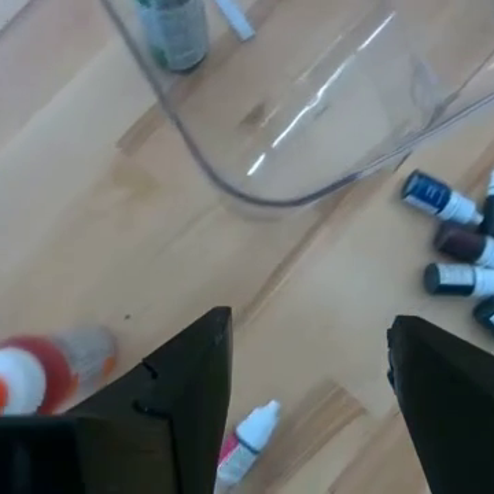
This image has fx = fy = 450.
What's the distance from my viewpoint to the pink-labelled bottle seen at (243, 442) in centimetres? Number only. 22.8
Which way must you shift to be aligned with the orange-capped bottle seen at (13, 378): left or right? left
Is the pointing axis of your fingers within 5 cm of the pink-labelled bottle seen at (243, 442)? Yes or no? no
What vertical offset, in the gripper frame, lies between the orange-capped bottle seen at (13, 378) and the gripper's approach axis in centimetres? down by 2.8
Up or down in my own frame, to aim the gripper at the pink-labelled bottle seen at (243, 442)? down
